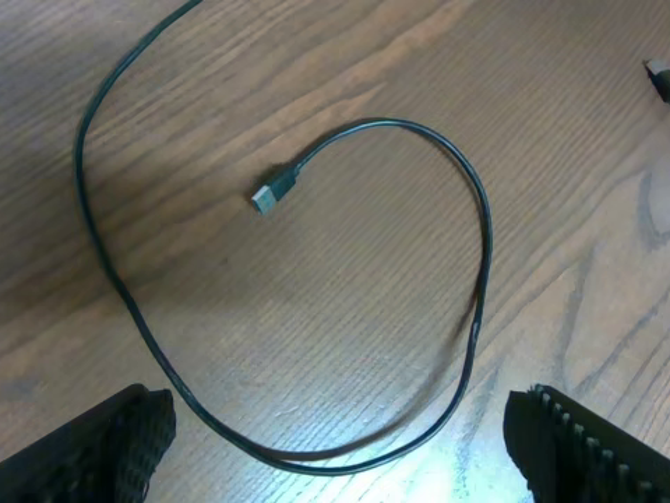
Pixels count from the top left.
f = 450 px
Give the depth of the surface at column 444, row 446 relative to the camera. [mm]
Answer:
265 millimeters
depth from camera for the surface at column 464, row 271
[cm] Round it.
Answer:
29 centimeters
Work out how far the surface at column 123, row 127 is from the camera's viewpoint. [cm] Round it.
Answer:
27 centimeters
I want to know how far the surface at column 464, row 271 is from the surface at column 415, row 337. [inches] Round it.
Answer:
2 inches
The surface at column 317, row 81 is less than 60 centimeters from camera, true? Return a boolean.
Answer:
true
